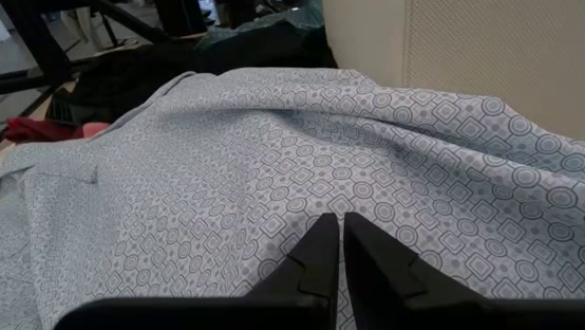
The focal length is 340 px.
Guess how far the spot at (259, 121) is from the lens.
From where the picture was taken, the spot at (259, 121) is about 17.9 cm away.
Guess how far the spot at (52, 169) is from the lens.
From where the picture was taken, the spot at (52, 169) is about 30.0 cm away.
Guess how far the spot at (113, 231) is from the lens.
From where the picture was taken, the spot at (113, 231) is about 19.7 cm away.
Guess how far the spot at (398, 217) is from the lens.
From where the picture was taken, the spot at (398, 217) is about 12.3 cm away.
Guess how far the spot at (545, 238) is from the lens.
From where the picture was taken, the spot at (545, 238) is about 10.7 cm away.
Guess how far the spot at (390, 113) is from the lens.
From where the picture was taken, the spot at (390, 113) is about 13.7 cm away.
